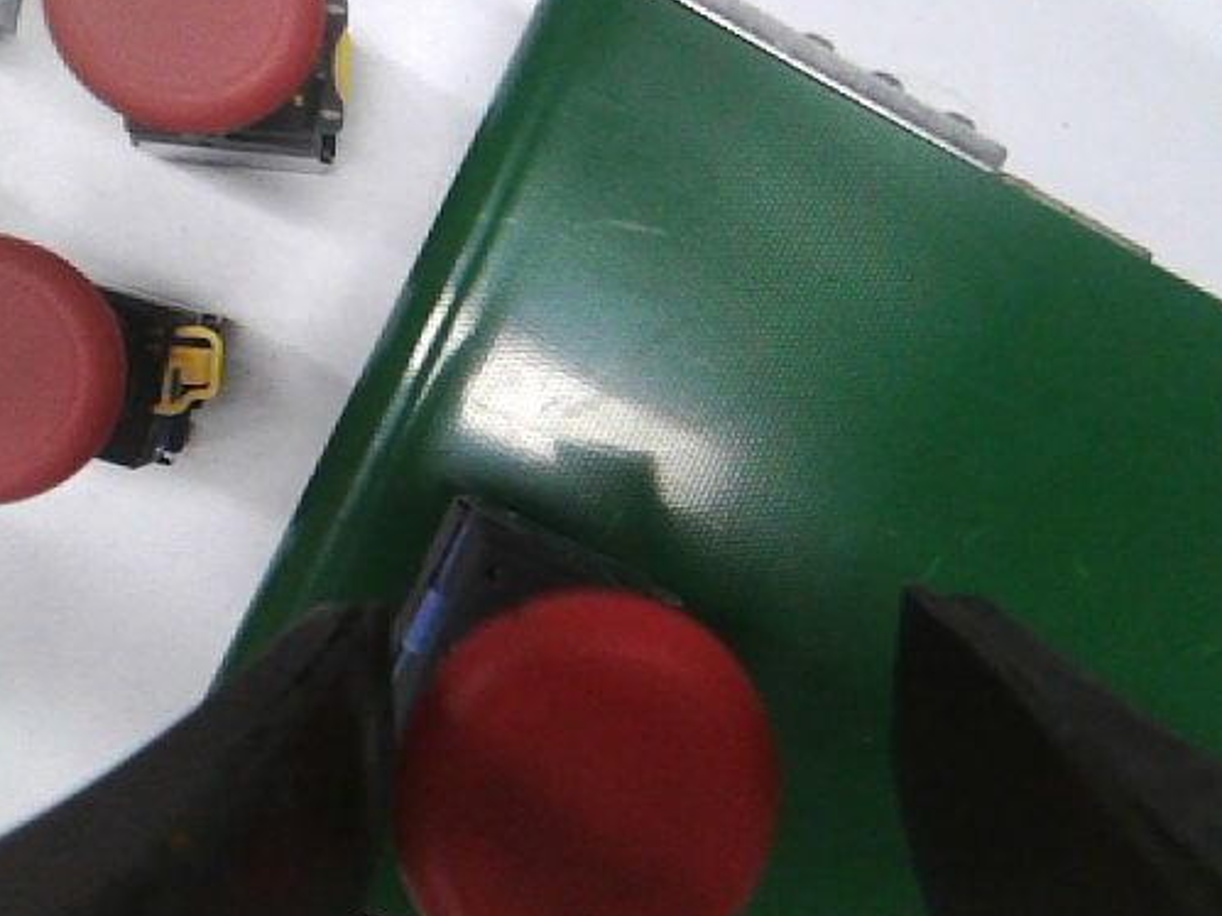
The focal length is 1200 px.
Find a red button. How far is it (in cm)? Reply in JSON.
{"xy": [588, 784], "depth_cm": 11.2}
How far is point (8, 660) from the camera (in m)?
0.24
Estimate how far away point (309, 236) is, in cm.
24.8
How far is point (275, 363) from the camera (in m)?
0.25
